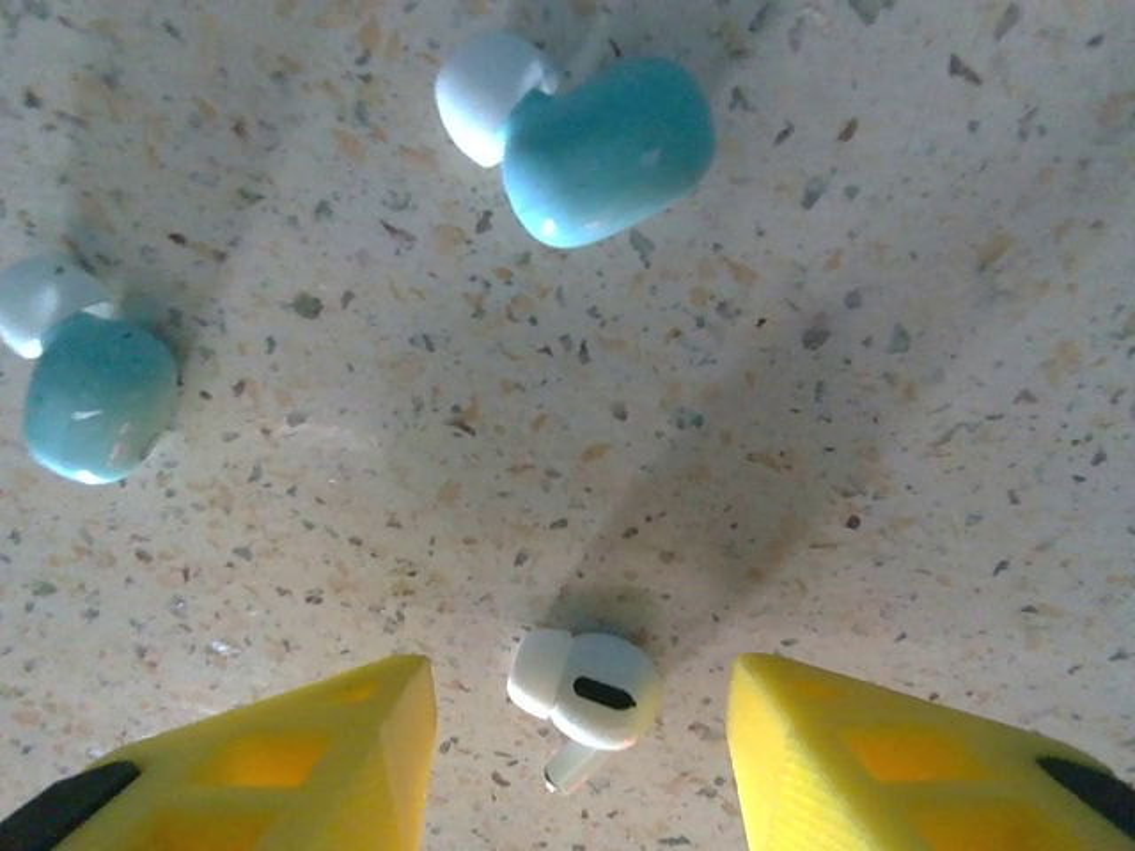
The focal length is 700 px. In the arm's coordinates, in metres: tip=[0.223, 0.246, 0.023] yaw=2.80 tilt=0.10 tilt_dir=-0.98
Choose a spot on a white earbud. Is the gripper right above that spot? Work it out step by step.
White earbud: at (593, 683)
Going straight down, the gripper lands at: (583, 656)
Gap right in the image ≈ 0.002 m
Gap up in the image ≈ -0.002 m
Image right, in the arm's axes = (cos(yaw), sin(yaw)) = (cos(2.80), sin(2.80)) = (-0.942, 0.335)
Image up, in the arm's axes = (-sin(yaw), cos(yaw)) = (-0.335, -0.942)
Move = gap right * image right + gap up * image up = 0.002 * (-0.942, 0.335) + (-0.002) * (-0.335, -0.942) = (-0.001, 0.003) m
Goal = tip + move = (0.223, 0.246) + (-0.001, 0.003) = (0.222, 0.249) m
Distance to move = sqrt((-0.001)^2 + 0.003^2) = 0.003 m
Lined up (within 0.02 m)? 0.003 < 0.02, so yes
